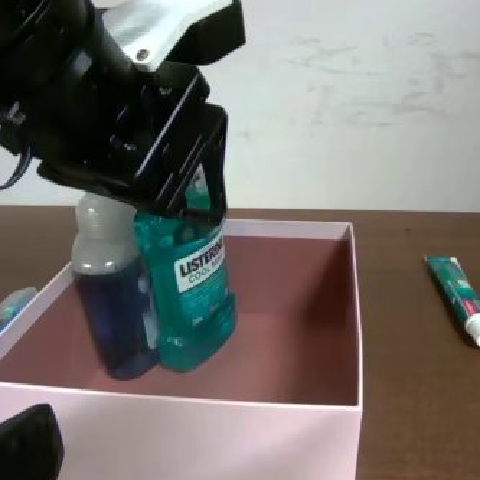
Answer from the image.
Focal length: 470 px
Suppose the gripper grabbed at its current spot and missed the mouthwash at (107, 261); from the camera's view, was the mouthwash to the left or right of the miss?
left

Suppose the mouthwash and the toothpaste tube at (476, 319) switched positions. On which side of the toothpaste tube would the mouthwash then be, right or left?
right

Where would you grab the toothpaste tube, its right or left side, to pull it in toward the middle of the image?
left

